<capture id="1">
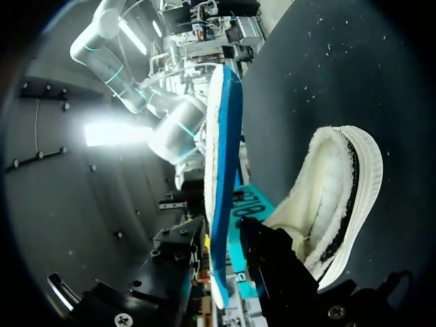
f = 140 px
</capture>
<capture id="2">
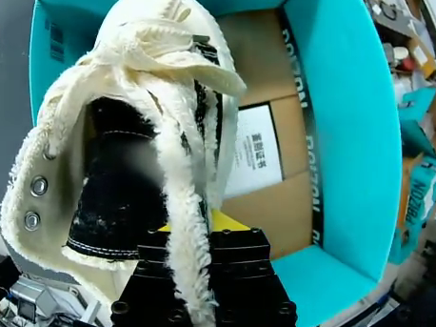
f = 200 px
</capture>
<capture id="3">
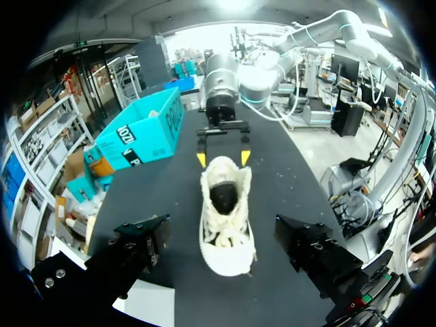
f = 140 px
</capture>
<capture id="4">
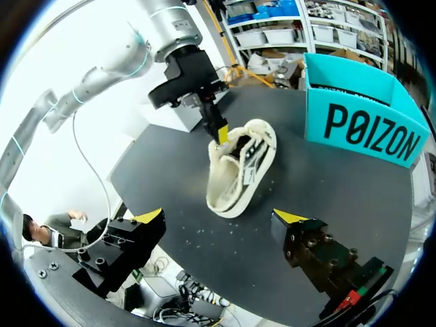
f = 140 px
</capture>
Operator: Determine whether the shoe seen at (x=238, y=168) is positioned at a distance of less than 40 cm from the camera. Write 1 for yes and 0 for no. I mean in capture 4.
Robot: 1
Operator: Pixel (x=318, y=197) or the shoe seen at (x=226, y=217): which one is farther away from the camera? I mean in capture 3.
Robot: pixel (x=318, y=197)
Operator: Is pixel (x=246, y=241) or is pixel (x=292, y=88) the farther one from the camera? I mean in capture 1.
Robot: pixel (x=292, y=88)
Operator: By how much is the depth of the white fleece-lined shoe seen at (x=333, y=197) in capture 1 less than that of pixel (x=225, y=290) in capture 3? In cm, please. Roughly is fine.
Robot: 10 cm
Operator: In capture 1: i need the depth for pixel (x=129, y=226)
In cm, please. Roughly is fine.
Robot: approx. 257 cm
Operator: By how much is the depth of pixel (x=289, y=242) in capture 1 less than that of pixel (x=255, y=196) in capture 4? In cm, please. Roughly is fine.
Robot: 23 cm
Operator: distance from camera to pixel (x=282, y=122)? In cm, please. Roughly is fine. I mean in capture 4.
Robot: approx. 39 cm
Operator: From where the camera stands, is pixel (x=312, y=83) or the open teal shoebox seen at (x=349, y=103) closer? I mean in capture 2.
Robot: the open teal shoebox seen at (x=349, y=103)
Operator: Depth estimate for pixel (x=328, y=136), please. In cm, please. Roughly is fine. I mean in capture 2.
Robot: approx. 22 cm
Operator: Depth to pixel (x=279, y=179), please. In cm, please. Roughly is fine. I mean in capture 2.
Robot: approx. 28 cm
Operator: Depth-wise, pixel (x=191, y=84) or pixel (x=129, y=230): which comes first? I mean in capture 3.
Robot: pixel (x=129, y=230)
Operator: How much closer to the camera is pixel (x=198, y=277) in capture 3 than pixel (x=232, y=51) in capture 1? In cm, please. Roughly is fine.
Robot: 149 cm
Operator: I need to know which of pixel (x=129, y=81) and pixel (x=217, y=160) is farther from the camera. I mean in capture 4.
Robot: pixel (x=129, y=81)
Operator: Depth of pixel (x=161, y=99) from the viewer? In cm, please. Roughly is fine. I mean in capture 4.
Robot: approx. 18 cm
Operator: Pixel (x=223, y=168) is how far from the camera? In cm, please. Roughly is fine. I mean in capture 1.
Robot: approx. 6 cm
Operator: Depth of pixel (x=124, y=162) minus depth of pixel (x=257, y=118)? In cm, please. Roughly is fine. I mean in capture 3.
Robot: approx. -14 cm
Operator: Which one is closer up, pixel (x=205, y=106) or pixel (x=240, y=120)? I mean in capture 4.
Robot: pixel (x=205, y=106)
